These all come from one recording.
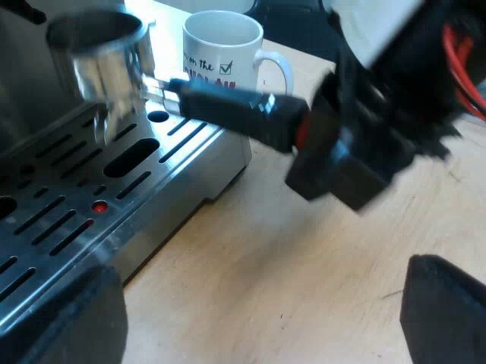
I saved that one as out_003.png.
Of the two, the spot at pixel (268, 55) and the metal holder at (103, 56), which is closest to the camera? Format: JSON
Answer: {"result": "metal holder at (103, 56)"}
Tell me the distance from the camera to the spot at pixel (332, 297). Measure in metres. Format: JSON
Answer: {"result_m": 0.356}
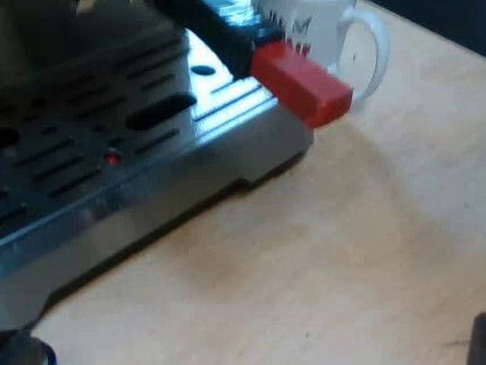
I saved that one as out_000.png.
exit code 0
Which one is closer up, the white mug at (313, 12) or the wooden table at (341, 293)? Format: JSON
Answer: {"result": "wooden table"}
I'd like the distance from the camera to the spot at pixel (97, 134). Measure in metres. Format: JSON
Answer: {"result_m": 0.417}
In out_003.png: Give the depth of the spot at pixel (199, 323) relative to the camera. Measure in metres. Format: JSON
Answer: {"result_m": 0.329}
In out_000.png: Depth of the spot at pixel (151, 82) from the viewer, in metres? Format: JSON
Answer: {"result_m": 0.468}
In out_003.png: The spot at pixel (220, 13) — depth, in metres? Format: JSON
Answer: {"result_m": 0.495}
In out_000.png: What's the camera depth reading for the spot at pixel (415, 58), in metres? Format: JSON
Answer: {"result_m": 0.664}
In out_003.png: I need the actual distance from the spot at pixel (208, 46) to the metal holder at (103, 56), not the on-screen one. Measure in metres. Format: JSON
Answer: {"result_m": 0.186}
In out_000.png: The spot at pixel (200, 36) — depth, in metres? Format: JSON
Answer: {"result_m": 0.347}
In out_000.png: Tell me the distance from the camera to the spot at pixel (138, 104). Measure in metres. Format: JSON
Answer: {"result_m": 0.445}
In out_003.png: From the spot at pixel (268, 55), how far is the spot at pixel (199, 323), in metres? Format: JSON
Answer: {"result_m": 0.269}
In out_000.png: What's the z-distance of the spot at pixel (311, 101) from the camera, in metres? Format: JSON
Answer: {"result_m": 0.298}
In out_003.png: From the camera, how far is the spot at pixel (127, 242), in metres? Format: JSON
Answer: {"result_m": 0.312}
